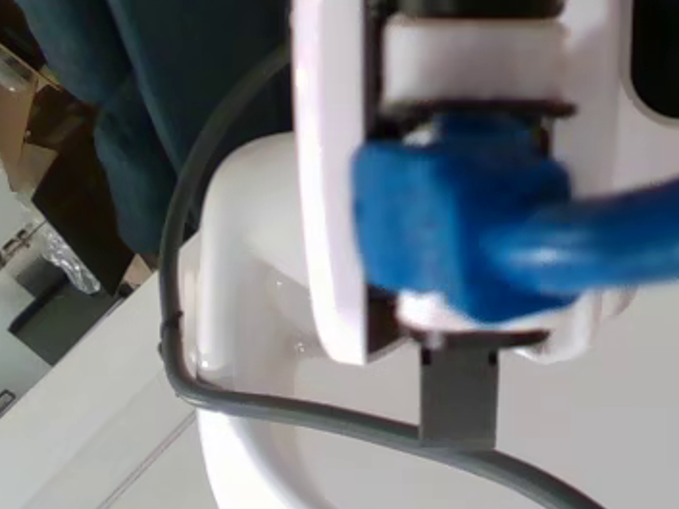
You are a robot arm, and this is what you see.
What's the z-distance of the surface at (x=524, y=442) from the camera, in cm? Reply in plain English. From where the picture was taken, the surface at (x=524, y=442) is about 142.7 centimeters away.
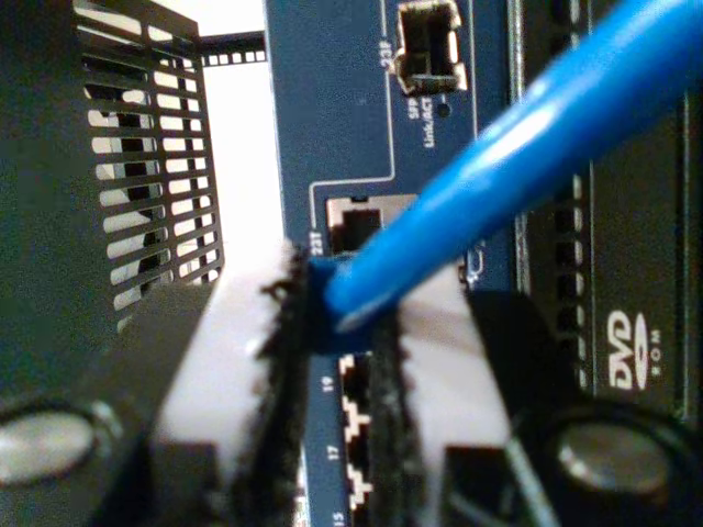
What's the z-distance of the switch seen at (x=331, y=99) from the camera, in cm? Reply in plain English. From where the picture was taken, the switch seen at (x=331, y=99) is about 12.8 centimeters away.
